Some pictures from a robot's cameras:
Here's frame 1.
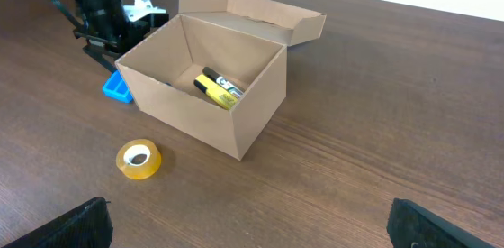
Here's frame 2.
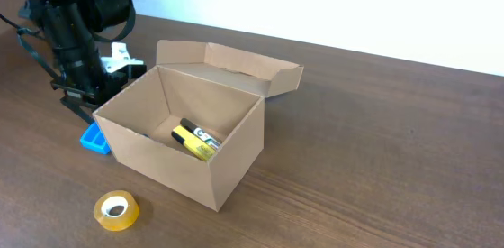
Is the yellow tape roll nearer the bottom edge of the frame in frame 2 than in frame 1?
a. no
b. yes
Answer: b. yes
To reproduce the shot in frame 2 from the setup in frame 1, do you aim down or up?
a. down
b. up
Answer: b. up
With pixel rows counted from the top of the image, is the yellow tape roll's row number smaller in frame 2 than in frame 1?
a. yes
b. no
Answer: b. no
